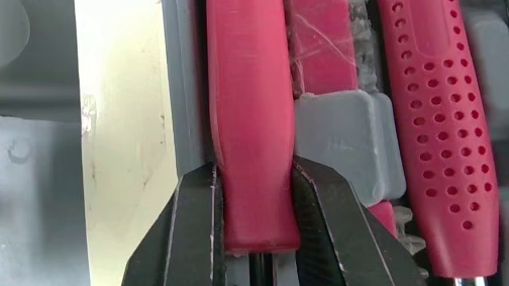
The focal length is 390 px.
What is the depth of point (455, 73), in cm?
9.5
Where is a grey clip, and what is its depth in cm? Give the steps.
Pixel: (349, 135)
Opposite edges: (302, 156), (397, 139)
Apparent span = sqrt((397 - 302)^2 + (156 - 139)^2) = 97 px
Physical span ≈ 2.5 cm
Depth = focal length * physical span / apparent span = 390 * 2.5 / 97 = 10.1 cm
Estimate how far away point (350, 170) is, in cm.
9.4
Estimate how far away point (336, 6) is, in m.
0.099
